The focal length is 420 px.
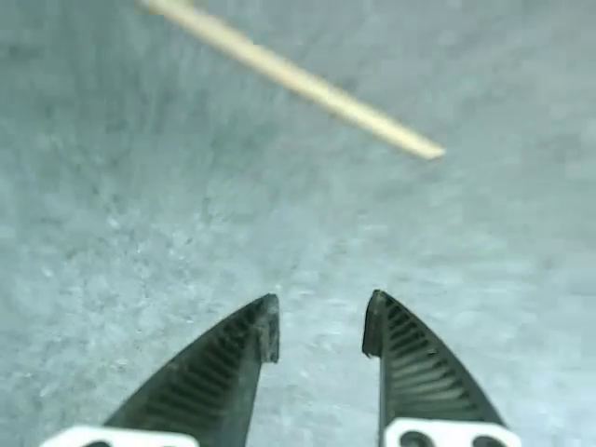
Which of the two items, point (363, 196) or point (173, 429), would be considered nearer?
point (173, 429)

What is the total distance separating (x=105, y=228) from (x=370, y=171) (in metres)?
0.11

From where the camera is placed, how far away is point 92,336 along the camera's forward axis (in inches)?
6.87

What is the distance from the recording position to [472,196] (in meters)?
0.18

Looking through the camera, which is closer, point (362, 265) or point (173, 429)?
point (173, 429)

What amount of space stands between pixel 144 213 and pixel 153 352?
0.194 ft

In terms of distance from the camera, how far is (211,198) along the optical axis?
170 mm

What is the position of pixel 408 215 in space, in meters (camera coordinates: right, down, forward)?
(0.044, -0.004, 0.179)

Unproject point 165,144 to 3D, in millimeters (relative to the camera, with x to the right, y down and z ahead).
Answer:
(-55, -31, 165)

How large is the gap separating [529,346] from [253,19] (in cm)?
18.9

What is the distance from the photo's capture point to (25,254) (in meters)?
0.17

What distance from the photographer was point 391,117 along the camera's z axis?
17.1 cm

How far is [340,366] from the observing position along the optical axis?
0.19 metres

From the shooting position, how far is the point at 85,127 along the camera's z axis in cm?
16.2

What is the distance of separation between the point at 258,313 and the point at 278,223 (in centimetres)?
6.4

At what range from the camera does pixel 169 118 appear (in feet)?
0.54

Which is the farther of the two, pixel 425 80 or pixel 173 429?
pixel 425 80

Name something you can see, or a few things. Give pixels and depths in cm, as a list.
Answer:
- loose chopstick [298,78]: 16.6 cm
